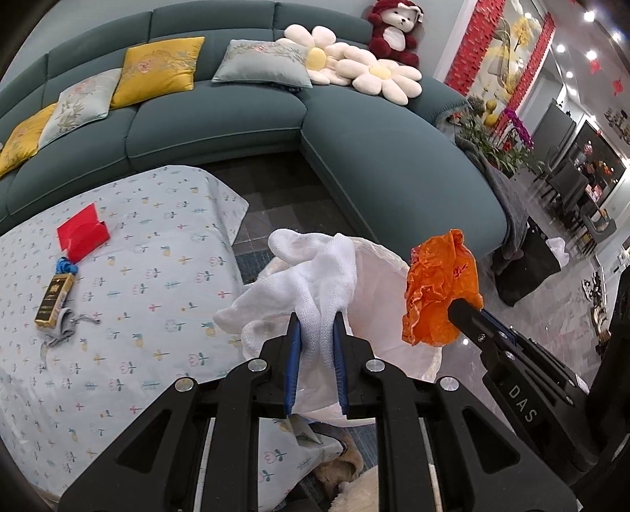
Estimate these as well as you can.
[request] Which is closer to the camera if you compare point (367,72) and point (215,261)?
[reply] point (215,261)
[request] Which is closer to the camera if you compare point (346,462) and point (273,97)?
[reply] point (346,462)
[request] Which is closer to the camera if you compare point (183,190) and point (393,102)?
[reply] point (183,190)
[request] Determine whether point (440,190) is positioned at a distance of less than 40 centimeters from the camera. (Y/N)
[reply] N
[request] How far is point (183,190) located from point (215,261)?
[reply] ~17.2 centimeters
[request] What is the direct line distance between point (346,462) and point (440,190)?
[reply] ~79.0 centimeters
